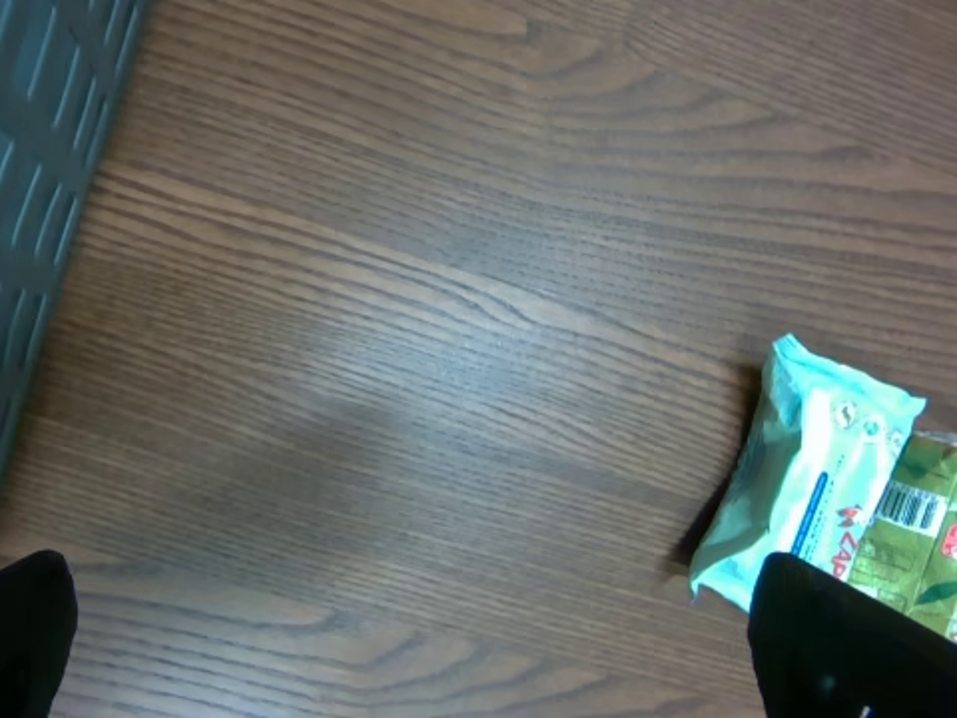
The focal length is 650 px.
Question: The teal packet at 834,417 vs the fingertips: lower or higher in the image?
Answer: In the image, the teal packet at 834,417 appears higher than the fingertips.

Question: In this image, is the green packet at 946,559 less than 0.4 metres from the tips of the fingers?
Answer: Yes

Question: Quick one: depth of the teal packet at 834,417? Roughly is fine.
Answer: Maybe 0.28 metres.

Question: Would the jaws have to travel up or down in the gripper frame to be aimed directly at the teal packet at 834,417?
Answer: To aim directly at the teal packet at 834,417, the end effector must shift, in its own frame, down.

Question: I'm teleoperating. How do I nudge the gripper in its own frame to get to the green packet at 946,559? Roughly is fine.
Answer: Move 0.25 metres to the right, 0.14 metres down and 0.15 metres forward.

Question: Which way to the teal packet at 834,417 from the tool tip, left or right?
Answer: Right, judging by the image.

